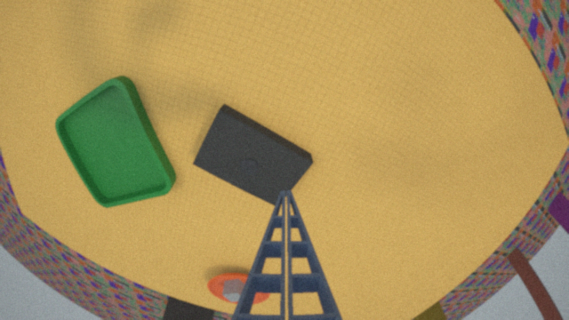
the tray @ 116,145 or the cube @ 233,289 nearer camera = the tray
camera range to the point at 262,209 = 317 mm
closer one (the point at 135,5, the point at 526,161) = the point at 135,5
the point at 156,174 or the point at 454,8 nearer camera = the point at 454,8
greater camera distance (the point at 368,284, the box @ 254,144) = the point at 368,284
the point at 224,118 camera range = 227 mm
